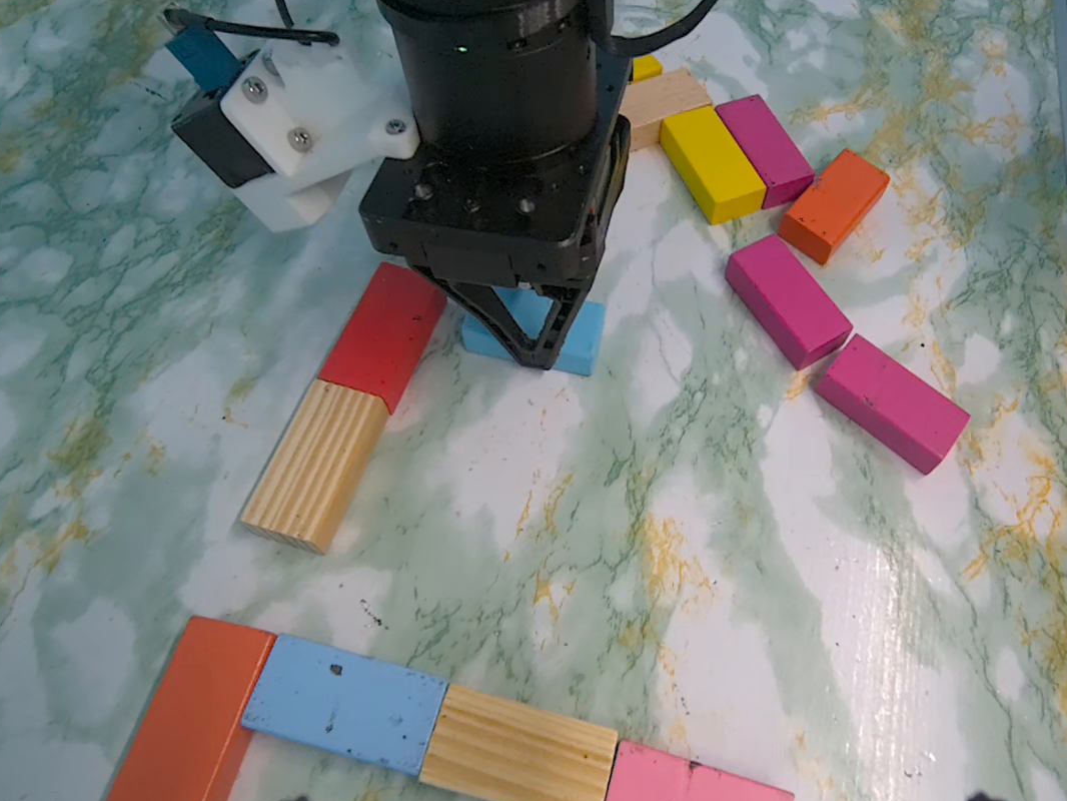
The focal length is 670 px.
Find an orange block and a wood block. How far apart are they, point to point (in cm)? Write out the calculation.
Orange block: pixel (190, 741), depth ≈ 21.2 cm
Wood block: pixel (510, 754), depth ≈ 21.9 cm
Difference across the image ≈ 10.0 cm
Depth difference = 21.9 - 21.2 = 0.7 cm
Total distance = √(difference across the image² + depth difference²) = √(10.0² + 0.7²) = 10.0 cm
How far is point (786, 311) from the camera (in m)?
0.30
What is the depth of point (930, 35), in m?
0.43
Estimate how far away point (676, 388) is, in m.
0.30
